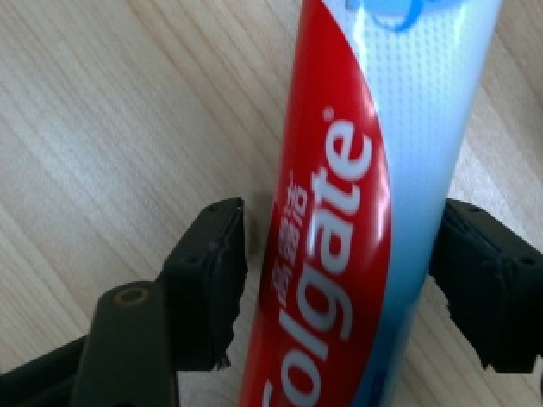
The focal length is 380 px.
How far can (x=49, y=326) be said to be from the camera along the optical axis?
0.12 m

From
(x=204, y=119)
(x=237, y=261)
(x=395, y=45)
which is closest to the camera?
(x=395, y=45)

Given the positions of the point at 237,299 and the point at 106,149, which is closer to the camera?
the point at 237,299

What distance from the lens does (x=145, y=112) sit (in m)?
0.11

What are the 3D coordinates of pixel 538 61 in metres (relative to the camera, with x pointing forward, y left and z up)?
(0.093, -0.071, 0.038)

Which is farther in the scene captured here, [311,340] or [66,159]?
[66,159]

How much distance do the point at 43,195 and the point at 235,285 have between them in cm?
7.1

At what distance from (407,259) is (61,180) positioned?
100 mm

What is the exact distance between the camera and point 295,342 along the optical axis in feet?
0.23

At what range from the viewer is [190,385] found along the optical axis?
11.9cm

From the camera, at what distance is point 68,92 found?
11.0cm

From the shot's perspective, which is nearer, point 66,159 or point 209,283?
point 209,283

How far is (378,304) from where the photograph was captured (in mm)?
65

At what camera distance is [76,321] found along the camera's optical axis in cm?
12.2

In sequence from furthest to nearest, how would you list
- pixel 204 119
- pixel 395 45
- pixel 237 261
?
pixel 204 119 → pixel 237 261 → pixel 395 45

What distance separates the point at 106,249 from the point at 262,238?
1.87 inches

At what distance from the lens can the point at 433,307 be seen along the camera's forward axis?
10.8cm

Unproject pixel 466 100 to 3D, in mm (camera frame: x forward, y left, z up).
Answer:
(64, -35, 18)

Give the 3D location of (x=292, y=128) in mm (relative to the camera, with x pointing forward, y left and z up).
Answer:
(68, -4, 14)

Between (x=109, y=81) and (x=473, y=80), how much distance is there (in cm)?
9.3

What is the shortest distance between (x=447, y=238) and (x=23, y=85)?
4.72 inches

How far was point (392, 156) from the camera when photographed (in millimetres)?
62
